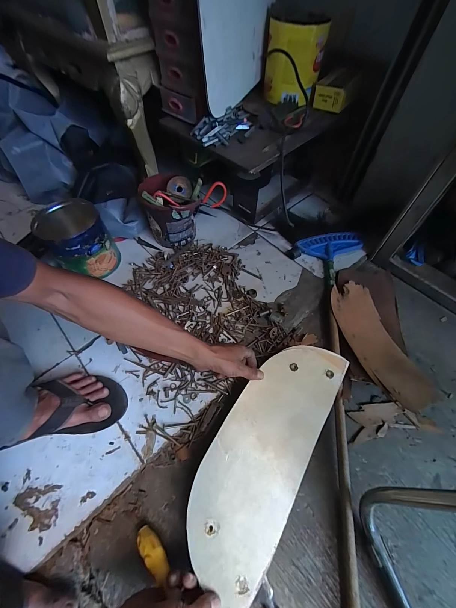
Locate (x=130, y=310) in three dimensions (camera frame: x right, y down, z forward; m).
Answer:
(-0.149, 0.010, 0.376)

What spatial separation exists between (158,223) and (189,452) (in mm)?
544

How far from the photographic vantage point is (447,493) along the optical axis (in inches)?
11.43

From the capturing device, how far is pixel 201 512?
39.5 centimetres

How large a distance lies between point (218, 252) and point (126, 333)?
0.404 m

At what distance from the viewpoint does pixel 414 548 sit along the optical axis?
40.7 centimetres

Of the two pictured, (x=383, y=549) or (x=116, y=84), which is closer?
(x=383, y=549)

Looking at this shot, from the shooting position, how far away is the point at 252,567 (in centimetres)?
36.1

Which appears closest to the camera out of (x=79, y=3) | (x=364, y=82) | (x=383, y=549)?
(x=383, y=549)

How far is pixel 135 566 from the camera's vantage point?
395 millimetres

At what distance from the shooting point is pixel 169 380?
53.7cm

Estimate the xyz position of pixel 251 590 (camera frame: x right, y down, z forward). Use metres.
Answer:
(0.033, 0.406, 0.348)

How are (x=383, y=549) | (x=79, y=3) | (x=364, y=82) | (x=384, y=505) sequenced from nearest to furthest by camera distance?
(x=383, y=549), (x=384, y=505), (x=79, y=3), (x=364, y=82)

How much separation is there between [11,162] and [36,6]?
38.1 centimetres

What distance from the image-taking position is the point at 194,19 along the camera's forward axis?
431 mm

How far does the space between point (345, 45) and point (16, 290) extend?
3.049 feet

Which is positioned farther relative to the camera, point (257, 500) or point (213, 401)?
point (213, 401)

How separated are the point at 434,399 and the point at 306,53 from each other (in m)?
0.864

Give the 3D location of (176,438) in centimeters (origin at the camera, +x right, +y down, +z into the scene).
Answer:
(-10.2, 26.7, 48.8)

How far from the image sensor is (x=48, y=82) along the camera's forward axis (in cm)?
83.4

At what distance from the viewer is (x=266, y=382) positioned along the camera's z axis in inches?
19.75

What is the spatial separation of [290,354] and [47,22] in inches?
38.41

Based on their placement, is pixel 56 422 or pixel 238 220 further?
pixel 238 220
